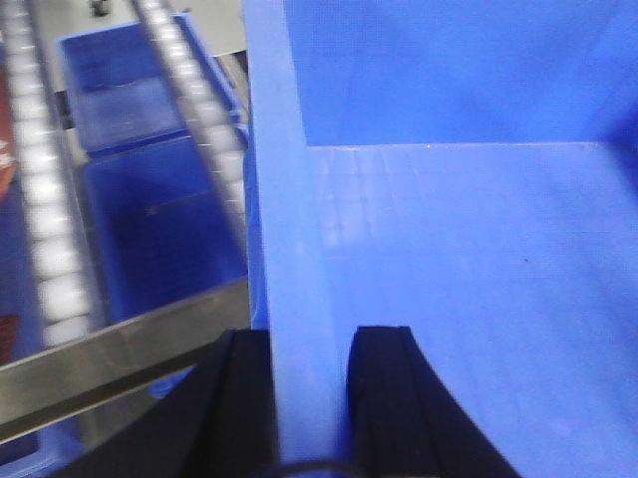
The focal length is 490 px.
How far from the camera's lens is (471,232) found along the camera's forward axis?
1.077 feet

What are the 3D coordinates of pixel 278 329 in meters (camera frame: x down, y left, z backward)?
(0.024, 0.006, -0.106)

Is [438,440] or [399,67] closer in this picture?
[438,440]

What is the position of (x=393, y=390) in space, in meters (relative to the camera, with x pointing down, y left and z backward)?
(0.032, -0.015, -0.090)

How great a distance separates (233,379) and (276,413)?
0.01 m

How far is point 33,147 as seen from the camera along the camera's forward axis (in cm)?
45.9

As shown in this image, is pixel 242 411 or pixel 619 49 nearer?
pixel 242 411

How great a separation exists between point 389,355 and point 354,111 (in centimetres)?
25.4

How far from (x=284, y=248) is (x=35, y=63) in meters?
0.57

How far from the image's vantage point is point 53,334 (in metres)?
0.34

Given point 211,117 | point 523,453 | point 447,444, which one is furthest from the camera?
point 211,117

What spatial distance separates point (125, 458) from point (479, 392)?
0.24m

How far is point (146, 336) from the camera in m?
0.36

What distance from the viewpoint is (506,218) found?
0.34 meters

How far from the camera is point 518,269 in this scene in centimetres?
31.5

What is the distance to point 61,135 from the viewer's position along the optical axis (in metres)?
0.49

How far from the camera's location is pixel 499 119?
340mm

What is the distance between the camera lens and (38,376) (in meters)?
0.34

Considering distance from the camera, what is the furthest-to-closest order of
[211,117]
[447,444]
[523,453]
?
[211,117] > [523,453] > [447,444]

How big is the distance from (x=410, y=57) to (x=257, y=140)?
0.646 feet

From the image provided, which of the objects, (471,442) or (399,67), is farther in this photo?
(399,67)

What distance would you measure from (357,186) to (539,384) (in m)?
0.17

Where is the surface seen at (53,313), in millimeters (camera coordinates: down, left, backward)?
(68, 179, -348)
